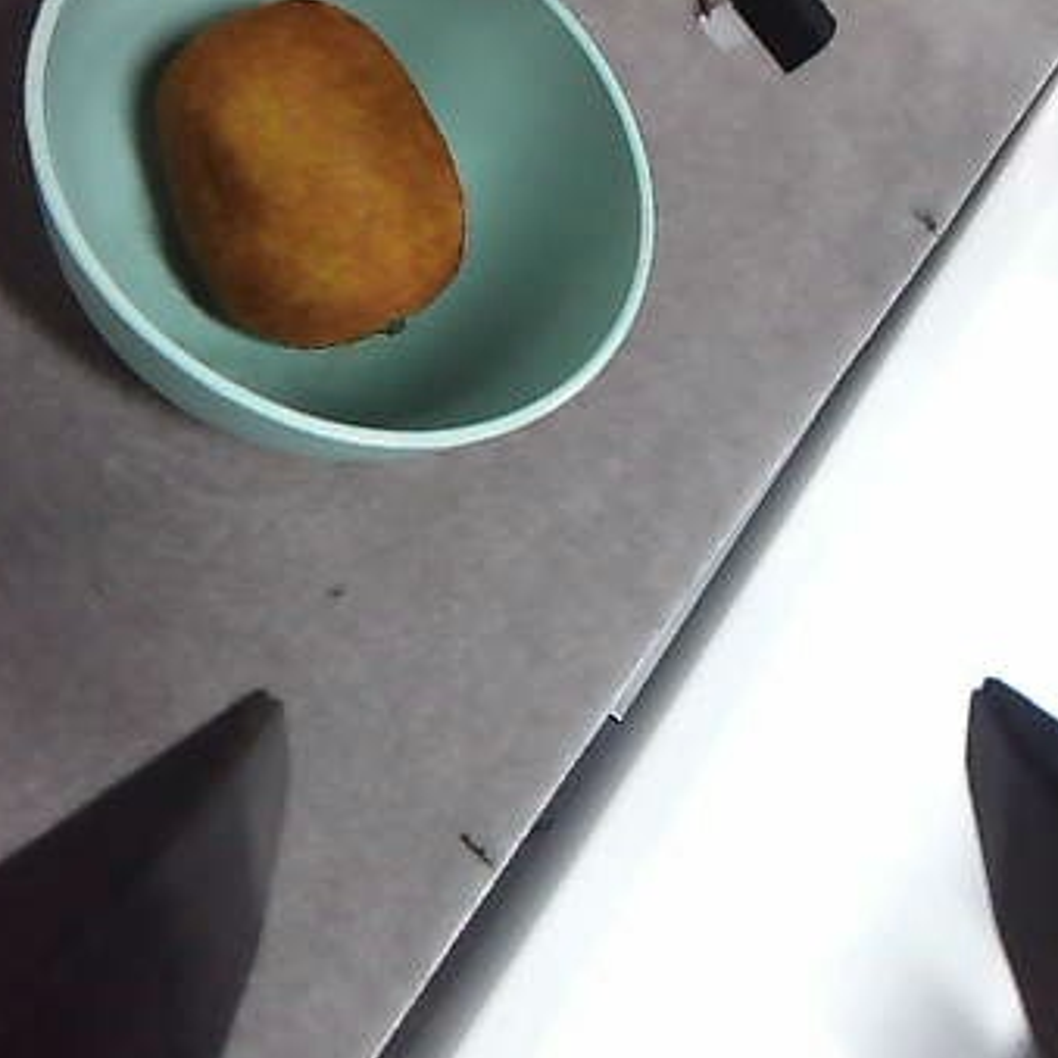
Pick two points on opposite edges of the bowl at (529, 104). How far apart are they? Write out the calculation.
True size: about 11.9 cm
Edges: (34, 25), (624, 331)
Size in pixels = sqrt((624 - 34)^2 + (331 - 25)^2) = 665 px
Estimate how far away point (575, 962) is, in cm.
29.5
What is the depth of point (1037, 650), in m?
0.380
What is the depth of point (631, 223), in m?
0.292
